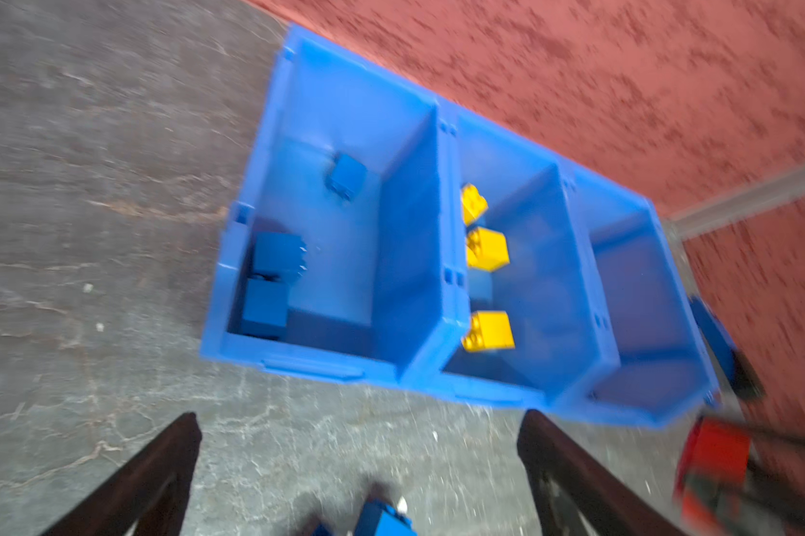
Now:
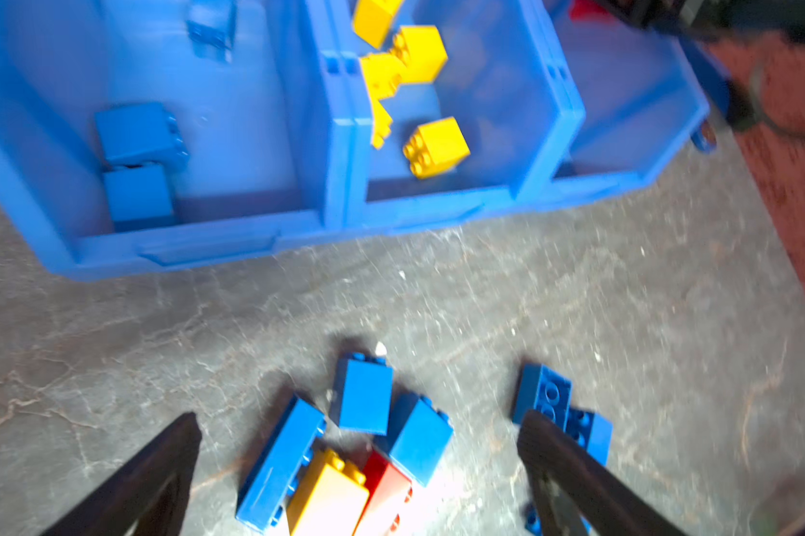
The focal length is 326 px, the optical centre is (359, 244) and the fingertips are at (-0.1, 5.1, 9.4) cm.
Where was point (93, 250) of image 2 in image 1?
[233, 346]
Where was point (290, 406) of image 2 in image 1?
[314, 535]
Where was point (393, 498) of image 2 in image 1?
out of view
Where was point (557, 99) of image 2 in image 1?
[600, 345]
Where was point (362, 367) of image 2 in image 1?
[391, 523]
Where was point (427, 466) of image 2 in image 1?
out of view
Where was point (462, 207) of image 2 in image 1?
[504, 397]
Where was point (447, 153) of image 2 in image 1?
[496, 340]
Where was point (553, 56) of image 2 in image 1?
[600, 308]
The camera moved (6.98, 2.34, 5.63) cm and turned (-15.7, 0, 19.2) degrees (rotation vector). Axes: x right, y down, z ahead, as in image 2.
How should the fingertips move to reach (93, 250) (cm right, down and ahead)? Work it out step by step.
In image 1: (233, 346)
Lens distortion: small
Without the rotation = (233, 346) rotated by (15.7, 0, -19.2) degrees = (264, 288)
Shift in x = 264 - 93 = 171 px
Pixels from centre = 264 - 359 = -95 px
Depth = (focal length × move right - pixels from centre × move ahead) / shift = (326 × 6.98 - (-95) × 5.63) / 171 = (2275.48 - (-534.85)) / 171 = 2810.33 / 171 = 16.4 cm
Right of the camera = (x - centre x) × depth / focal length = (93 - 359) × 16.4 / 326 = -13.4 cm
Down from the camera = (y - centre y) × depth / focal length = (250 - 244) × 16.4 / 326 = 0.3 cm
Offset = (right, down, depth) - fingertips = (-13.4, 0.3, 16.4) - (-0.1, 5.1, 9.4) = (-13.3, -4.8, 7.0) cm
If I closed now, would that point be between the fingertips? no
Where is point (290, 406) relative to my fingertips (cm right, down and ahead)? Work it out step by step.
In image 1: (314, 535)
Lens distortion: small
Without the rotation = (314, 535) rotated by (15.7, 0, -19.2) degrees = (390, 403)
Shift in x = 390 - 290 = 100 px
Pixels from centre = 390 - 359 = 31 px
Depth = (focal length × move right - pixels from centre × move ahead) / shift = (326 × 6.98 - 31 × 5.63) / 100 = (2275.48 - 174.53) / 100 = 2100.95 / 100 = 21.0 cm
Right of the camera ≈ -4.4 cm
Down from the camera ≈ 9.8 cm
Offset = (right, down, depth) - fingertips = (-4.4, 9.8, 21.0) - (-0.1, 5.1, 9.4) = (-4.3, 4.7, 11.6) cm
If I closed now, would that point be between the fingertips? no
